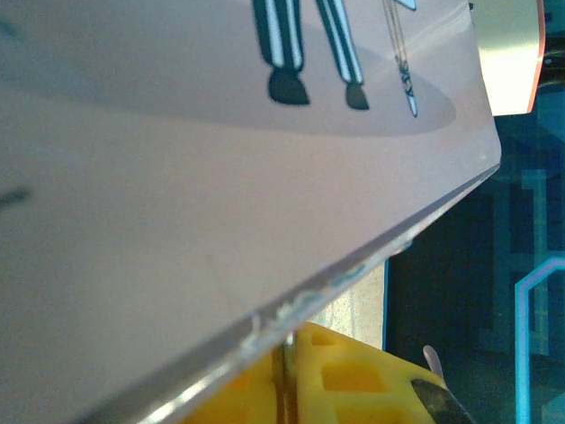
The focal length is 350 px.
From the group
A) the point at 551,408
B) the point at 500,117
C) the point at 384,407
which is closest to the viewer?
the point at 384,407

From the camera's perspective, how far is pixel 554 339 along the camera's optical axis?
1.760 ft

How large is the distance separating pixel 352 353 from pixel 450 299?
24.57 inches

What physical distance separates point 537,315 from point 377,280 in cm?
26.2

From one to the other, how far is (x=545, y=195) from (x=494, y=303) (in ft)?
0.642

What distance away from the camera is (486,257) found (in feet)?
1.953

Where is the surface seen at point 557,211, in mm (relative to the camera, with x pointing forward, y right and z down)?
(555, 441, -1)

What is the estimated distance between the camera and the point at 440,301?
2.036 ft

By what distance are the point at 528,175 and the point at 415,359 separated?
0.374 metres

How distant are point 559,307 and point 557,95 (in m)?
0.344

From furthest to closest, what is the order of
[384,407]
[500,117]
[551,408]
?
[500,117] > [551,408] > [384,407]

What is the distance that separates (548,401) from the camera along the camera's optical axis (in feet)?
1.743

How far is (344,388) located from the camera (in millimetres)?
70

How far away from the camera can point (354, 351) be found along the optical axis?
7.2 centimetres

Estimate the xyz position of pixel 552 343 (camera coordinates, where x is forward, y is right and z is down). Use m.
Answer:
(0.537, 0.420, 0.204)

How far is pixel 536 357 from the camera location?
1.787 ft

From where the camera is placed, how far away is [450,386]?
0.596m

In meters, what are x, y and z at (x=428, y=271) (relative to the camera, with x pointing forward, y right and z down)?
(0.637, 0.267, 0.108)

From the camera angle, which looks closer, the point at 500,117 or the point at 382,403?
the point at 382,403

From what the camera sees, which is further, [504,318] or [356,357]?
[504,318]

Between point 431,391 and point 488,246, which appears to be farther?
point 488,246

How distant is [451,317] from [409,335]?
0.263 feet

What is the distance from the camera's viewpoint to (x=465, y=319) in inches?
23.57
